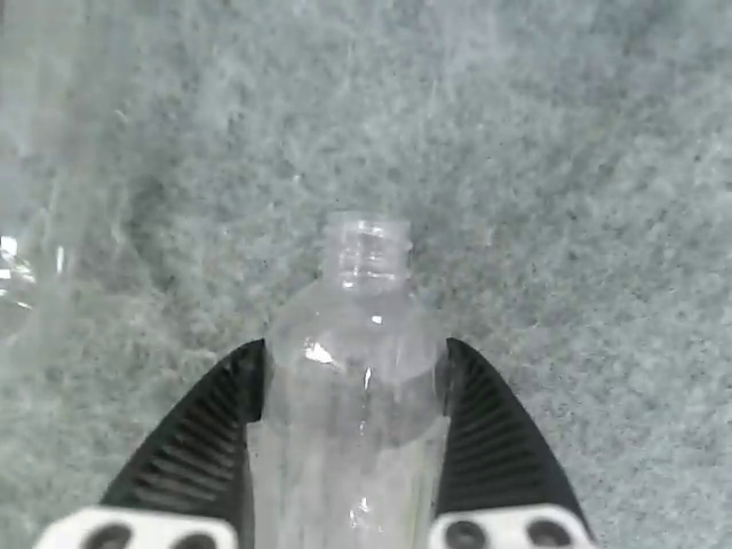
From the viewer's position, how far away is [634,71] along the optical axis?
115 mm

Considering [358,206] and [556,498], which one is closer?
[556,498]

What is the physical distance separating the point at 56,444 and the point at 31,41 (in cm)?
9.2

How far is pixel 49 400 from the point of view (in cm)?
12.3

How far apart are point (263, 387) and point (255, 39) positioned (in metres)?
0.074

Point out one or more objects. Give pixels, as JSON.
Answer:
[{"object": "uncapped bottle", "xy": [366, 302]}]

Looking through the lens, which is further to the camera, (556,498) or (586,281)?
(586,281)

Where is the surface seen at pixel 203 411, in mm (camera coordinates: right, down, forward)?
(-33, 26, 99)

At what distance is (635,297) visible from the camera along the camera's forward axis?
5.20 inches

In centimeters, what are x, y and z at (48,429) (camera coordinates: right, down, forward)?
(-7.9, 3.7, 12.5)

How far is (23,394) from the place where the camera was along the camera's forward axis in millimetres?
122

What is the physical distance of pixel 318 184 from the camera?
0.115m

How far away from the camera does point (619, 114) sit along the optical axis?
0.386ft

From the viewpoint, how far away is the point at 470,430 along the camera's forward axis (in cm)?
9.8

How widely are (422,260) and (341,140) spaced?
0.109ft

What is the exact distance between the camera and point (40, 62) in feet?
0.333

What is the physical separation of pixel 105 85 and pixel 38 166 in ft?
0.073
